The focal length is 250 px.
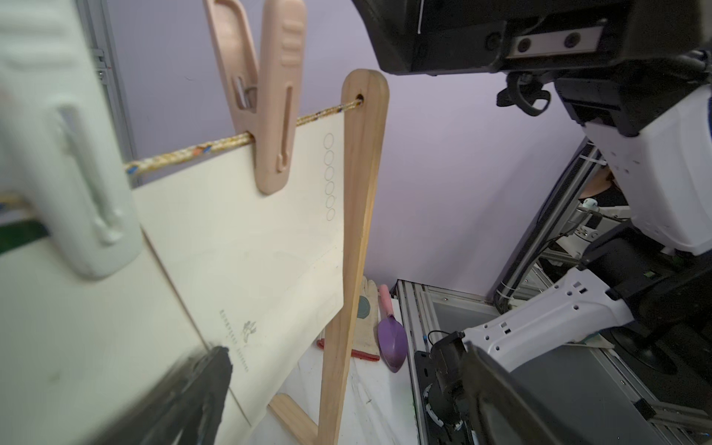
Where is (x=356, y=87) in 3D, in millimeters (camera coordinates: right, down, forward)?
(3, -69, 140)

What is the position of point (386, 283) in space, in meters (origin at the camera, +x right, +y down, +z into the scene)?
(0.107, 0.180, 0.742)

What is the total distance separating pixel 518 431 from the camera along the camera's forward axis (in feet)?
0.228

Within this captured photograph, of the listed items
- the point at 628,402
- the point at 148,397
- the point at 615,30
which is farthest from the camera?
the point at 628,402

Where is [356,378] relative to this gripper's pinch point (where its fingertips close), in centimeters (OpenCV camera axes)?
(1.1, 23.2, 37.5)

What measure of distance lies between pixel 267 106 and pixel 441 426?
0.532 metres

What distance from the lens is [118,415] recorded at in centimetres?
7.2

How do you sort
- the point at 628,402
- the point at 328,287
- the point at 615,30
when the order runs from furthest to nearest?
the point at 628,402 → the point at 328,287 → the point at 615,30

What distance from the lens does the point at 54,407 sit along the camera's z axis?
0.061 m

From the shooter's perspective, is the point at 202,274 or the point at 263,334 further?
the point at 263,334

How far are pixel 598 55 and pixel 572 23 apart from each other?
0.020 metres

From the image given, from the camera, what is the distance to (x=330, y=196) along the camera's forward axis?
0.478 ft

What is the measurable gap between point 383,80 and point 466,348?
391 millimetres

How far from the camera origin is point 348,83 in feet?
0.465

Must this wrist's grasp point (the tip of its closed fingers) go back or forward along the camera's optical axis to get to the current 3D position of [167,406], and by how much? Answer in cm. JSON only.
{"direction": "back", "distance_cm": 3.1}

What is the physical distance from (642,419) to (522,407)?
0.812 m

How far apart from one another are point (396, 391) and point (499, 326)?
226 millimetres

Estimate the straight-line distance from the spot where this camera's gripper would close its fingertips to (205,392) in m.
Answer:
0.048

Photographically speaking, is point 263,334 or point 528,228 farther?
point 528,228

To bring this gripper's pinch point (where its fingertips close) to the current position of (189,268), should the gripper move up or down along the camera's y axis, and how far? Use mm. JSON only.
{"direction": "up", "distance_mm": 35}

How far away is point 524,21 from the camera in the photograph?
0.132 meters

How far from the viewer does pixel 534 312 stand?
0.349 m

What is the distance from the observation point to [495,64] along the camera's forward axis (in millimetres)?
138

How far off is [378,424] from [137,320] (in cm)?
46.4

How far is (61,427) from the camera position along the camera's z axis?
0.207ft

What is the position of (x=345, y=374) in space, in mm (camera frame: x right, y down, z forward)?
(-5, 154, 263)

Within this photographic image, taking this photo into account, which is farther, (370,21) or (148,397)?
(370,21)
